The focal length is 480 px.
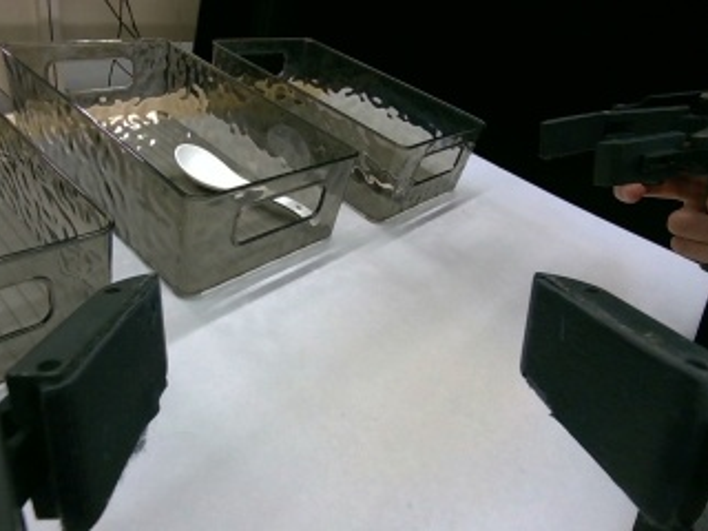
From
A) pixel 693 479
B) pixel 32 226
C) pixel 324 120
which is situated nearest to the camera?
pixel 693 479

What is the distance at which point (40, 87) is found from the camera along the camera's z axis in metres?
0.329

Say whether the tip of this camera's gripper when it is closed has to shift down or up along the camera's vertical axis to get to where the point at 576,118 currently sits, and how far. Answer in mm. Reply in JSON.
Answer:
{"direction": "up", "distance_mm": 106}

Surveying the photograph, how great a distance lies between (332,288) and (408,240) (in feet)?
0.366

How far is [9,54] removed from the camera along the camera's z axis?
0.351 metres

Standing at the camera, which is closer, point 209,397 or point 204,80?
point 209,397

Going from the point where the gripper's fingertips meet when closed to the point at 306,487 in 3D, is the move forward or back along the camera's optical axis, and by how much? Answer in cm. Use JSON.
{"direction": "forward", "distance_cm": 11.4}

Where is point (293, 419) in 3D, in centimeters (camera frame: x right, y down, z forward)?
(-3.3, 8.2, 25.5)

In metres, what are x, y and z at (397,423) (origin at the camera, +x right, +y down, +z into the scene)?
(0.024, 0.089, 0.273)

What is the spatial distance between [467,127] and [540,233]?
0.134 metres

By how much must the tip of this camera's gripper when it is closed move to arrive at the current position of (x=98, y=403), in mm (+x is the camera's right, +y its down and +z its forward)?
(-37, 13, -45)

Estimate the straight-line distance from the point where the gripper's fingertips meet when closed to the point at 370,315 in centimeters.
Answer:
22.7

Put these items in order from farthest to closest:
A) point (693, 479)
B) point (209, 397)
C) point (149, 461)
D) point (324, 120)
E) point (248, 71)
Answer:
point (248, 71) → point (324, 120) → point (209, 397) → point (149, 461) → point (693, 479)

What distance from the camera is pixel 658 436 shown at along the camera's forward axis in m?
0.071

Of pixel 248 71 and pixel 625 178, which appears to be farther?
pixel 248 71

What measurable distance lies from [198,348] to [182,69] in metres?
0.314

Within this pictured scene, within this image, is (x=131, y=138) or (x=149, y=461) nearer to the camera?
(x=149, y=461)

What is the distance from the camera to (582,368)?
8.4 centimetres

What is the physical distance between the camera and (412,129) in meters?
0.553

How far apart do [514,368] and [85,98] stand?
17.21 inches

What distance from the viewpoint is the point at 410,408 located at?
0.934 ft

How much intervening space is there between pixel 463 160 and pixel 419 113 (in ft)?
0.252

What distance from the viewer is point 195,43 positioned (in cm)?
161.2

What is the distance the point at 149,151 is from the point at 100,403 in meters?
0.410

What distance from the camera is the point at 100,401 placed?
2.75 inches

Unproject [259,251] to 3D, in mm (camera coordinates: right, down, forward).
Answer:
(-66, -10, 330)

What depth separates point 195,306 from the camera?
29.7 cm
